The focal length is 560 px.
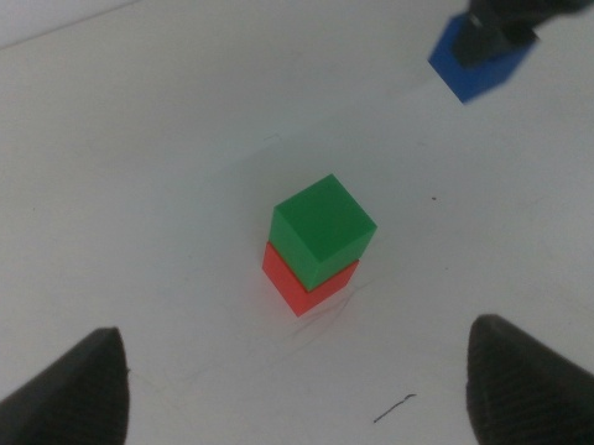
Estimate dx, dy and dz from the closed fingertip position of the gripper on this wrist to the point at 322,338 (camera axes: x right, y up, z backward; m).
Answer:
(0.018, -0.056, -0.305)

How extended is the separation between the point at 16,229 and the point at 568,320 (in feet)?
1.462

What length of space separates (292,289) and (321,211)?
0.076 metres

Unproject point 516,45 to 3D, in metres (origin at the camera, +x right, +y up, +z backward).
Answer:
(0.138, 0.112, -0.359)

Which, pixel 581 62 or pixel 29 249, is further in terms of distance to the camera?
pixel 581 62

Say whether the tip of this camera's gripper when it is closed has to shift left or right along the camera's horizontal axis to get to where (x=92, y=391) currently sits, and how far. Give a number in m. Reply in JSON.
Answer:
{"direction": "left", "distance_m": 0.038}

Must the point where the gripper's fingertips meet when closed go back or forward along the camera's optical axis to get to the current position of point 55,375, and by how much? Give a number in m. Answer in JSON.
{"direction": "back", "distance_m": 0.025}

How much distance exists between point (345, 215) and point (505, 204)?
0.212m

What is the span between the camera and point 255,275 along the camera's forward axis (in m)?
0.444

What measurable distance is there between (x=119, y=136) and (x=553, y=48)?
0.471 metres

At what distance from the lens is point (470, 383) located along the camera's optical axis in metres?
0.119

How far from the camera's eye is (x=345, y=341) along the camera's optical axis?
42.5cm

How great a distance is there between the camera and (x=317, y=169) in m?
0.502

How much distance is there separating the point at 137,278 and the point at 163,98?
0.608ft

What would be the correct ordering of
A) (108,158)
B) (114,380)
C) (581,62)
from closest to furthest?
(114,380) → (108,158) → (581,62)

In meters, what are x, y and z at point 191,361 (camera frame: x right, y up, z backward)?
(-0.077, -0.101, -0.405)

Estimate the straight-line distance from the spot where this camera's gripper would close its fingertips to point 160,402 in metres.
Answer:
0.301

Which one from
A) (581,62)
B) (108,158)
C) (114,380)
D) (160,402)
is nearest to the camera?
(114,380)

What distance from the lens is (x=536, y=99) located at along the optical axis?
22.84 inches

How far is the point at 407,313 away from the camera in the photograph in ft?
1.452

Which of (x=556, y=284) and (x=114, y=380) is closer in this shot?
(x=114, y=380)

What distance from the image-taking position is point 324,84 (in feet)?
1.822

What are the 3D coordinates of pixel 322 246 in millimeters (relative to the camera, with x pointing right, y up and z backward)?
(16, -15, -349)

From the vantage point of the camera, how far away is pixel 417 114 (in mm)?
549

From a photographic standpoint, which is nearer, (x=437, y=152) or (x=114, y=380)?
(x=114, y=380)

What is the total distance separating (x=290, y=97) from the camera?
0.542 meters

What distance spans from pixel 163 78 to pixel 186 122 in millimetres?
60
